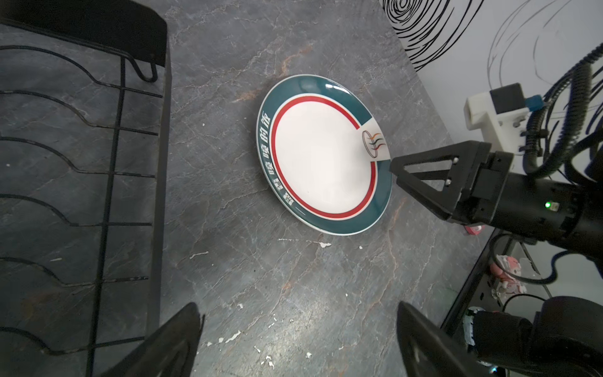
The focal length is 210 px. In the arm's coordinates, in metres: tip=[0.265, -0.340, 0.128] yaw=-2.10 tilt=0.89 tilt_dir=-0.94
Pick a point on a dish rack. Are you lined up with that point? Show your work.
Dish rack: pixel (120, 28)
Where the gripper would land if it went straight down: (238, 290)
Offset right in the picture ~ -0.116 m
Offset up in the picture ~ 0.180 m
Picture right, in the arm's axes = (cos(yaw), sin(yaw)) = (cos(-2.10), sin(-2.10)) = (-0.505, -0.863)
Picture up, in the arm's axes = (-sin(yaw), cos(yaw)) = (0.863, -0.505)
Move = offset right * picture right + offset up * picture up = -0.116 * (-0.505, -0.863) + 0.180 * (0.863, -0.505) = (0.214, 0.009) m
New position = tip + move = (0.265, -0.340) + (0.214, 0.009) = (0.479, -0.331) m
Length of the move = sqrt(0.214**2 + 0.009**2) = 0.214 m
Lined up (within 0.02 m)? 0.214 >= 0.02, so no
